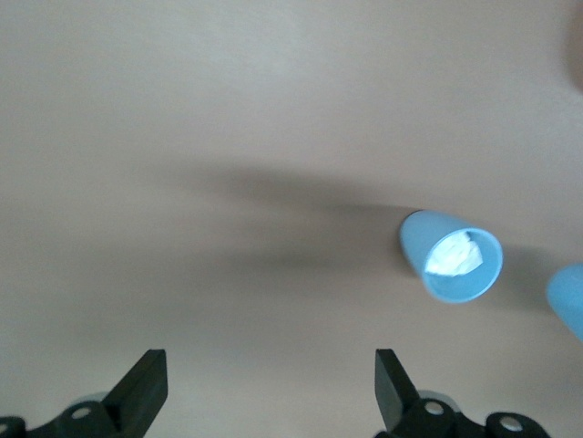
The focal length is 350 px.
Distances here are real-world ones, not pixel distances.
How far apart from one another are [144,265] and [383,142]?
31.5 cm

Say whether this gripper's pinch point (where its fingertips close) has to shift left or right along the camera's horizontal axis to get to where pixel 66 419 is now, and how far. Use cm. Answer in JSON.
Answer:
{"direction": "left", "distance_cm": 5.5}

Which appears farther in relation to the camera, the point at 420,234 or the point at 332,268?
the point at 332,268

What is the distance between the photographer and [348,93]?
376mm

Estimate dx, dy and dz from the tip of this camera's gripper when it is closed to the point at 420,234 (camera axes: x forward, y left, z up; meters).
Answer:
(0.210, -0.144, 0.050)

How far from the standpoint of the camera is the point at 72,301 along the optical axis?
0.431 metres

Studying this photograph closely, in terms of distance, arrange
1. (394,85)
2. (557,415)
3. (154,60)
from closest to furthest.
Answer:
(154,60) → (394,85) → (557,415)

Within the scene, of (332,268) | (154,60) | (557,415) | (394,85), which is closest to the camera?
(154,60)

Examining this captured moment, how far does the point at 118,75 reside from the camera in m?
0.354

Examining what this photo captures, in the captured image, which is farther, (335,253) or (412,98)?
(335,253)

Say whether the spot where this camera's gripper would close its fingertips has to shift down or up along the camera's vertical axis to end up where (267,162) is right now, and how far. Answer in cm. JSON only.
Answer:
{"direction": "up", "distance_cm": 12.9}

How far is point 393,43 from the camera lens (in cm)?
36.3

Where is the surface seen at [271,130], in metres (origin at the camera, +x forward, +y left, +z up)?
(0.383, 0.025, 0.100)

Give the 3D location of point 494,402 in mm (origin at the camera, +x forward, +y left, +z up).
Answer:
(534, -305, -274)

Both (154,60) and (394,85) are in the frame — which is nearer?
(154,60)

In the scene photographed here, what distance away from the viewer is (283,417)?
0.514 metres

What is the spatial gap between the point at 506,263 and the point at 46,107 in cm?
56.7

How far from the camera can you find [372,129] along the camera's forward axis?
15.33 inches

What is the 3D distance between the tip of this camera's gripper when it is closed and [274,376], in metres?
0.358

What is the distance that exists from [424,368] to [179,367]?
34.3 centimetres

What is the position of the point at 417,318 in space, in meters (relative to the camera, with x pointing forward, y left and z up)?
(0.475, -0.166, -0.129)

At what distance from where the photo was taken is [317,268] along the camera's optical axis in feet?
1.444

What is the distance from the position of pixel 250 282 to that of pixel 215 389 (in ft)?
0.571

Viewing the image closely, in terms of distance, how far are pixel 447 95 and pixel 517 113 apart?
0.087m

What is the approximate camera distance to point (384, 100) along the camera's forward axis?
38.1cm

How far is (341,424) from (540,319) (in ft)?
1.063

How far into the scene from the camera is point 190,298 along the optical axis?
17.37 inches
